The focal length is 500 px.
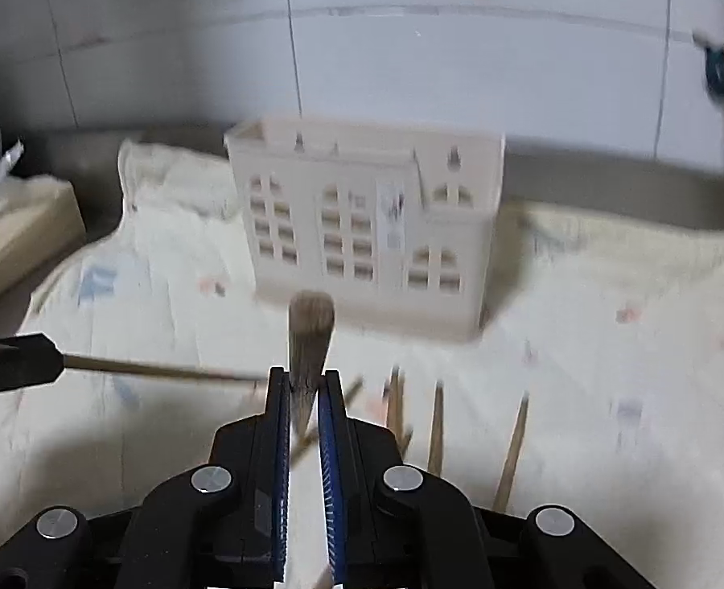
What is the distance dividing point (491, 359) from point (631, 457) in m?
0.127

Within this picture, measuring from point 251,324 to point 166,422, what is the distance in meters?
0.113

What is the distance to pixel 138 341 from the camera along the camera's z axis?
0.375 metres

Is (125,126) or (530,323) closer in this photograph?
(530,323)

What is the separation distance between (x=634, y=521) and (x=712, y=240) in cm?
25.7

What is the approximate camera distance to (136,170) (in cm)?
48.8

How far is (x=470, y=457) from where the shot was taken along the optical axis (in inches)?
11.22

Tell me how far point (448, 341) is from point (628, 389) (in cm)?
14.3

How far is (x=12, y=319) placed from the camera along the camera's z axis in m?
0.412

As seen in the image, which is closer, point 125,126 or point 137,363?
point 137,363

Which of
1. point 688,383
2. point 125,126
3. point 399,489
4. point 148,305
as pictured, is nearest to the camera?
point 399,489

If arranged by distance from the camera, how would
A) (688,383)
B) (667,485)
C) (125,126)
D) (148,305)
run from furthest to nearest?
(125,126), (148,305), (688,383), (667,485)

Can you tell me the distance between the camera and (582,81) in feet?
1.162

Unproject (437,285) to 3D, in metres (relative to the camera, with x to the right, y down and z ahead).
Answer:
(0.053, -0.006, 0.343)

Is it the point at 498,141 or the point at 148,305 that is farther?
the point at 148,305

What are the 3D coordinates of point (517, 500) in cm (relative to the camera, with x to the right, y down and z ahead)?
(9.1, 11.8, 25.7)

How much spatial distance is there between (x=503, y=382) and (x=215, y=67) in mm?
394

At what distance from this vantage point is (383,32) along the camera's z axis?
15.01 inches

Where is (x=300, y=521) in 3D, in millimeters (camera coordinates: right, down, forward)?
(-31, 126, 254)

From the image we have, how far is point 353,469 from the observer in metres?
0.084

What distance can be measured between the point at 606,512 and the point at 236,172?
0.337 metres

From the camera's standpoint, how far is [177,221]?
0.495m

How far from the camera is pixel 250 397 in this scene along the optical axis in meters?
0.331
